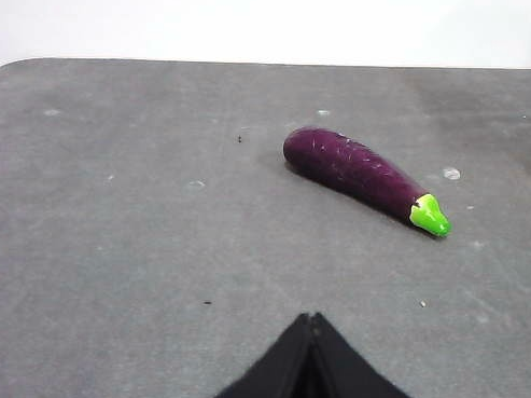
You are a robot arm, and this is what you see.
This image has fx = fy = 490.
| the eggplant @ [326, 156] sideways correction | right by 13 mm |
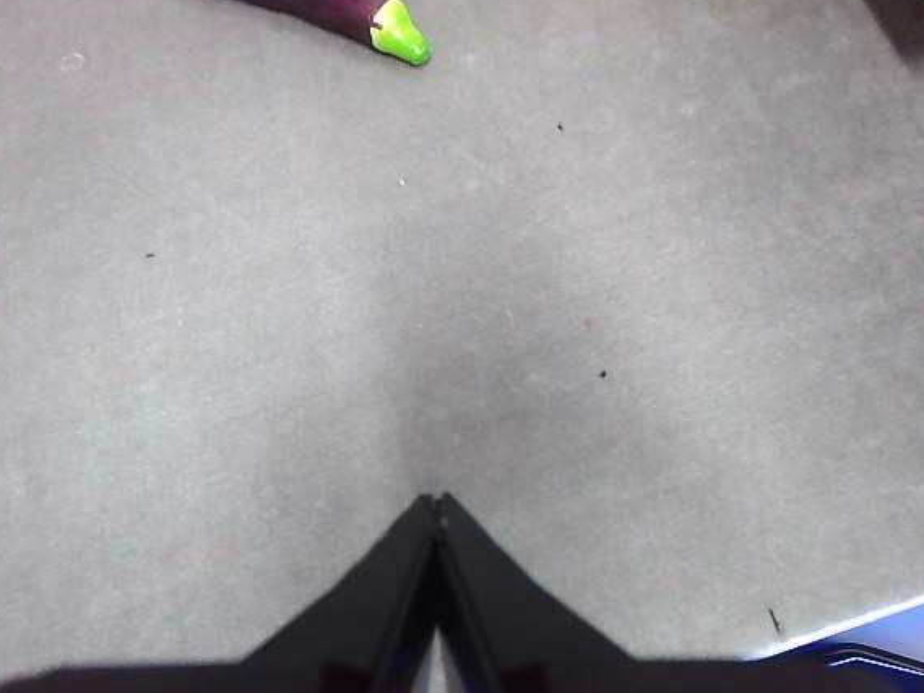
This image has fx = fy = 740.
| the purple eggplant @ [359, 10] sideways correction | left by 40 mm |
